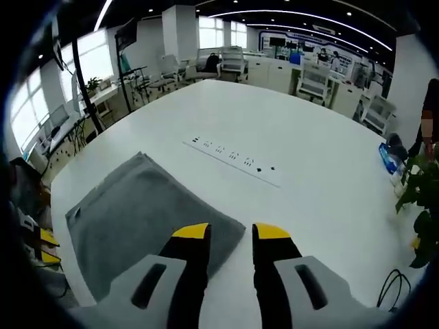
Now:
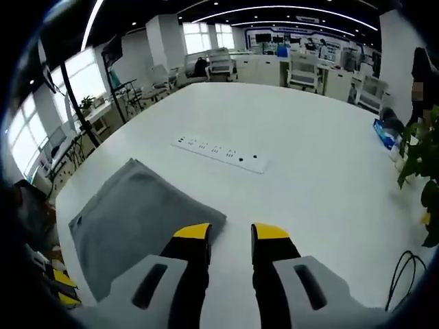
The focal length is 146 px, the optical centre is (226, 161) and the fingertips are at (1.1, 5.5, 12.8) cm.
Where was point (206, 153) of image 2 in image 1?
[223, 158]
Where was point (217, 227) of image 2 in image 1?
[235, 237]
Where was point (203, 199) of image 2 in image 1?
[218, 206]
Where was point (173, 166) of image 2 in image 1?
[187, 167]
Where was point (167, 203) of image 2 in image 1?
[179, 205]
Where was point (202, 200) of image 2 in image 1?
[216, 206]
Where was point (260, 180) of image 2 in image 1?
[273, 192]
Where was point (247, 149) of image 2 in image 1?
[262, 158]
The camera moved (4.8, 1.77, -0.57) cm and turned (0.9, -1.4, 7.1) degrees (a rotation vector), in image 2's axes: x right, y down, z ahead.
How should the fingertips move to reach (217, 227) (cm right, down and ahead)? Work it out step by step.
Same point in image 1: (235, 237)
Lens distortion: too large to triangulate
Depth ≈ 22.5 cm
Right of the camera ≈ -1.5 cm
Down from the camera ≈ 11.0 cm
From the fingertips = (right, down, depth) − fingertips = (-1.5, 11.0, 22.5) − (1.1, 5.5, 12.8) = (-2.6, 5.5, 9.7) cm
Between the fingers? no
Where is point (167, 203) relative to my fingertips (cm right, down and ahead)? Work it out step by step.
Same point in image 1: (179, 205)
Lens distortion: too large to triangulate
Depth ≈ 26.9 cm
Right of the camera ≈ -12.1 cm
Down from the camera ≈ 8.5 cm
From the fingertips = (right, down, depth) − fingertips = (-12.1, 8.5, 26.9) − (1.1, 5.5, 12.8) = (-13.2, 3.0, 14.1) cm
Between the fingers? no
